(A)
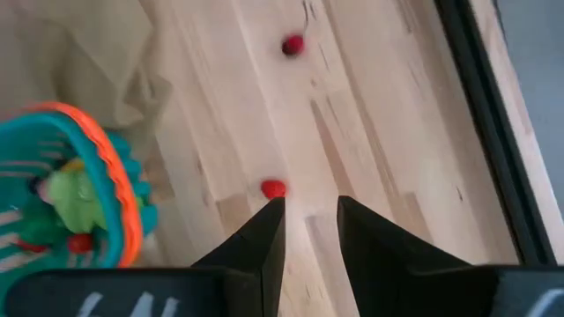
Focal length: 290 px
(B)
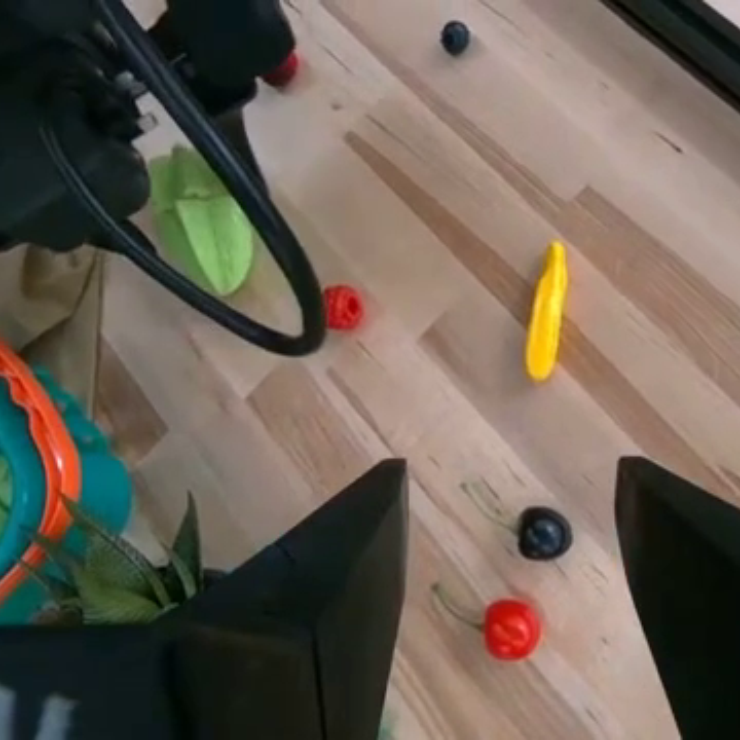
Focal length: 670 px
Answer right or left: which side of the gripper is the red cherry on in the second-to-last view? left
